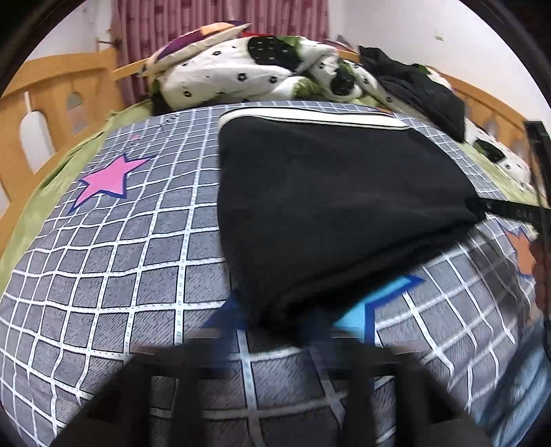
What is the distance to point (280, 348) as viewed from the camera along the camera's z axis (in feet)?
0.382

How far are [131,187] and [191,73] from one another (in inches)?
16.89

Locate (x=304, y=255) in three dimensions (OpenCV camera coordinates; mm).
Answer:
(19, 10, 123)

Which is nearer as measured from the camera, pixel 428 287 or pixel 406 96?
pixel 428 287

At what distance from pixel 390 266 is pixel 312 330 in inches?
3.04

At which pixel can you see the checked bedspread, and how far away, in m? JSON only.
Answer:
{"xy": [121, 275], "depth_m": 0.151}

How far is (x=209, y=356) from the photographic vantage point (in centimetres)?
7.0

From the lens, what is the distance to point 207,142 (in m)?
0.336

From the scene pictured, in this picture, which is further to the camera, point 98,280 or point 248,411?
point 98,280

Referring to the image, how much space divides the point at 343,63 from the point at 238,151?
731 millimetres

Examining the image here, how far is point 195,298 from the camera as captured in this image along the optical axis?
0.139 m

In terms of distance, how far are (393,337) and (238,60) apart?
0.671 m

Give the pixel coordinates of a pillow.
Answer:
[196, 45]

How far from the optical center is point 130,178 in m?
0.267

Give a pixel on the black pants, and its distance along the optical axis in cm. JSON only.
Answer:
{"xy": [327, 206], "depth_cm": 14.9}

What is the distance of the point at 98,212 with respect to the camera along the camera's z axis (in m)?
0.214

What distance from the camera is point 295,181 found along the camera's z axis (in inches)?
6.66

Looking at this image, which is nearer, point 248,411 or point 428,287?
point 248,411

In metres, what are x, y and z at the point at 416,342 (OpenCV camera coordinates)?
(0.102, 0.073, 0.110)

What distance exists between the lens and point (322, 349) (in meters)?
0.080
